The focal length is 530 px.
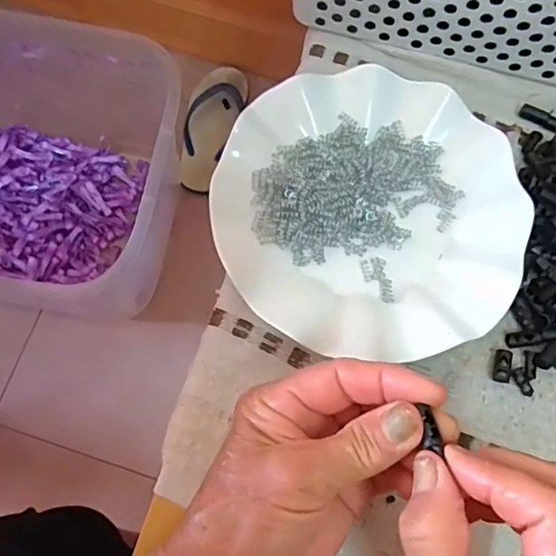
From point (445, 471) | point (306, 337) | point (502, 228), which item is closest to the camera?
point (445, 471)

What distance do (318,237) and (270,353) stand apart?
75 mm

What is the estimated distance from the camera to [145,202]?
60.0cm

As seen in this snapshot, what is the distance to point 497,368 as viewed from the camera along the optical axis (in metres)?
0.306

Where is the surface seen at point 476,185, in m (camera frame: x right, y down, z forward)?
(0.124, -0.058, 0.332)

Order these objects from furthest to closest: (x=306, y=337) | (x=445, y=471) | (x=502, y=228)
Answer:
1. (x=502, y=228)
2. (x=306, y=337)
3. (x=445, y=471)

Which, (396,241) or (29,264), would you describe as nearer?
(396,241)

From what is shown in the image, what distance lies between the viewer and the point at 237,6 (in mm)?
822

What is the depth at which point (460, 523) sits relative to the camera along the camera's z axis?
199mm

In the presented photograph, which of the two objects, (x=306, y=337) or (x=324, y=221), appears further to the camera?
(x=324, y=221)

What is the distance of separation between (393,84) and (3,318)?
2.244 feet

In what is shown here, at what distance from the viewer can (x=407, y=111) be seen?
34.5cm

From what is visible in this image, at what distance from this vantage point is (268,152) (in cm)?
33.1

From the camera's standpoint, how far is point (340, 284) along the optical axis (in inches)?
12.53

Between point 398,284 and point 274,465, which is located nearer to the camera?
point 274,465

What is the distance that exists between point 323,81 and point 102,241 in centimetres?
57.5

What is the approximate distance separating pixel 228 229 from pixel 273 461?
0.460 feet

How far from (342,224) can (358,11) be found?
144 mm

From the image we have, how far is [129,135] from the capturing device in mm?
864

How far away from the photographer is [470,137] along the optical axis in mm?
339

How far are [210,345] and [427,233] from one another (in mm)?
149

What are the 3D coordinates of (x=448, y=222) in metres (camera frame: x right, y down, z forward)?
(0.106, -0.034, 0.330)

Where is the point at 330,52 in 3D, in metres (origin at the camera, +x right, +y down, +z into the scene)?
(0.037, -0.158, 0.373)
